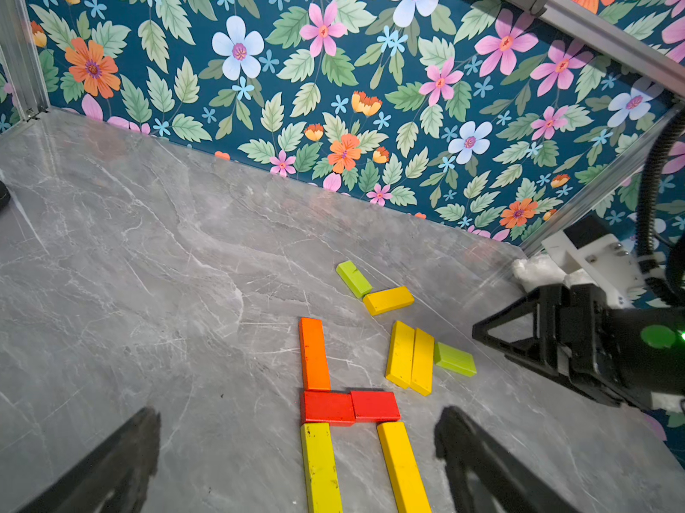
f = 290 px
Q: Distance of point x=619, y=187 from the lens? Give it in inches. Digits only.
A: 29.6
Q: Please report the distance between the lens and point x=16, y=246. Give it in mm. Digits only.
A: 286
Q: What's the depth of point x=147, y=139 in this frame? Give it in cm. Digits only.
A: 50.6
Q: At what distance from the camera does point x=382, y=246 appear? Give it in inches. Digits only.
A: 23.6
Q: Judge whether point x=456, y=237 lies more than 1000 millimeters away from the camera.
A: No.
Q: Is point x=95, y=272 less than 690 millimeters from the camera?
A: Yes.
